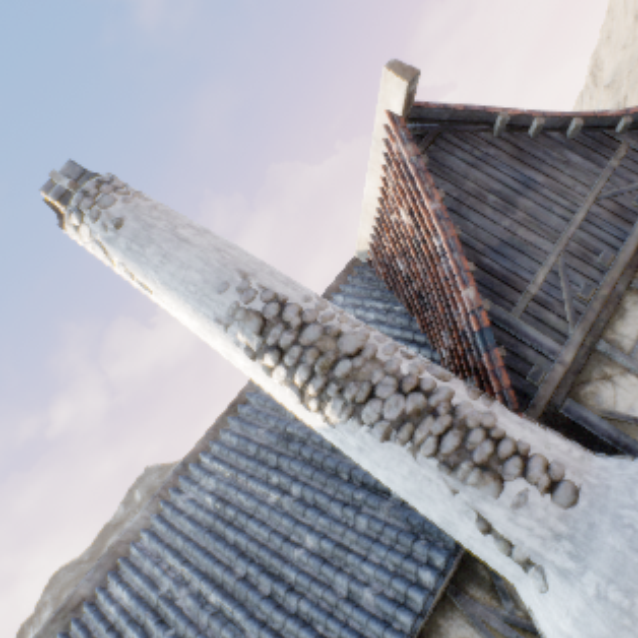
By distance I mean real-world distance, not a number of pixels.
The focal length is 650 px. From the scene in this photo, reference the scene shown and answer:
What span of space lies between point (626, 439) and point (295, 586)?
3341 mm

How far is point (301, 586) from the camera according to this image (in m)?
6.16

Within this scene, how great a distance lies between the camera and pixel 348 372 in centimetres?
536

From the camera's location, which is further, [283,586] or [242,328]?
[283,586]

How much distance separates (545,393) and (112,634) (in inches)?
198

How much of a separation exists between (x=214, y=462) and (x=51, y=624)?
2391 millimetres

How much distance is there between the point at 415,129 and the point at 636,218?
255 centimetres

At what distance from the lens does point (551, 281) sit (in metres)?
6.28

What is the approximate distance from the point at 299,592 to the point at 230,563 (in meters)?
1.00

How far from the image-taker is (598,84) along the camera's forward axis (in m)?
73.4

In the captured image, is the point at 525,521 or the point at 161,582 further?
the point at 161,582

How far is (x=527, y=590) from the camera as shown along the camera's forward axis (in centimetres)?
507

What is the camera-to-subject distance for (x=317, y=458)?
23.5 feet

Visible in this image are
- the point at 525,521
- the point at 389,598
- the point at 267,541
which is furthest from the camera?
the point at 267,541

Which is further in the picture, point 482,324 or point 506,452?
point 482,324

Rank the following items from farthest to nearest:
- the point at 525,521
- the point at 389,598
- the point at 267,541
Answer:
the point at 267,541 → the point at 389,598 → the point at 525,521

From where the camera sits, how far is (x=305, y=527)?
6594 mm

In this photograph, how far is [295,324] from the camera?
219 inches

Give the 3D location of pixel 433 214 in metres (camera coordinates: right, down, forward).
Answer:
(1.14, -1.03, 6.28)

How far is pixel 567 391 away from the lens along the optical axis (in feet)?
19.4

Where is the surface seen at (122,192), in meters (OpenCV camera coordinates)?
(-1.84, -1.22, 6.30)

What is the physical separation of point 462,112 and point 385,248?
215 centimetres

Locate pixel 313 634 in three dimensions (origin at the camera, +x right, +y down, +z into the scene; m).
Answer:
(-0.02, 2.70, 5.67)
